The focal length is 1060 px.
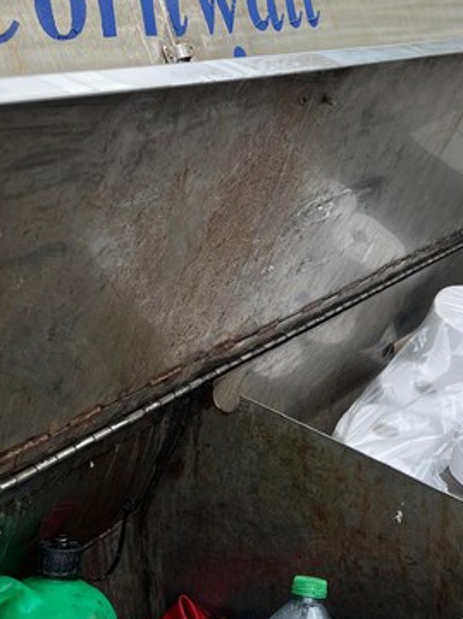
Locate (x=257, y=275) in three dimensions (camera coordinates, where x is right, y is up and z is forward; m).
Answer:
(0.04, 0.06, 1.80)

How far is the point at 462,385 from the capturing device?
2.34 m

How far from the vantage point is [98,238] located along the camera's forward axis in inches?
53.1

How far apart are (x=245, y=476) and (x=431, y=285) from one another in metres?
1.00

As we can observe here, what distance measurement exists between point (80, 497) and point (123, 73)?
85 centimetres

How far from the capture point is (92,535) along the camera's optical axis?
1.97m

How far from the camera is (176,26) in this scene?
1.53 m

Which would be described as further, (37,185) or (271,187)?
(271,187)

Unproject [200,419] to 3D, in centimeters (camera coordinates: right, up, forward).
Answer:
(-5, -20, 191)

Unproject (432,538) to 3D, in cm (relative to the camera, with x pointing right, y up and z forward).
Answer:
(33, -37, 171)

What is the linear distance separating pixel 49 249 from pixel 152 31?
1.32ft

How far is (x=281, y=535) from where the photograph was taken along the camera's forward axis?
74.3 inches

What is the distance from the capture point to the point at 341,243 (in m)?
2.05

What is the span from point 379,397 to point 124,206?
3.65 feet

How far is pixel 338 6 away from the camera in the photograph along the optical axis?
1931mm

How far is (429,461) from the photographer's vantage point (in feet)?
6.93

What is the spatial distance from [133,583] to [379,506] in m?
0.60

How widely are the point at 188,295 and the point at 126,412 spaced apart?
0.65 ft

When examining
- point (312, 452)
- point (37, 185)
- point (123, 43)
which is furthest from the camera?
point (312, 452)

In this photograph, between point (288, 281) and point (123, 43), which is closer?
point (123, 43)

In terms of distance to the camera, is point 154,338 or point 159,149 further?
point 154,338

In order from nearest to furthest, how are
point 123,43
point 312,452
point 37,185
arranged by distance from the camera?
point 37,185, point 123,43, point 312,452

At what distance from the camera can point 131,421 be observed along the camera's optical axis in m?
1.60
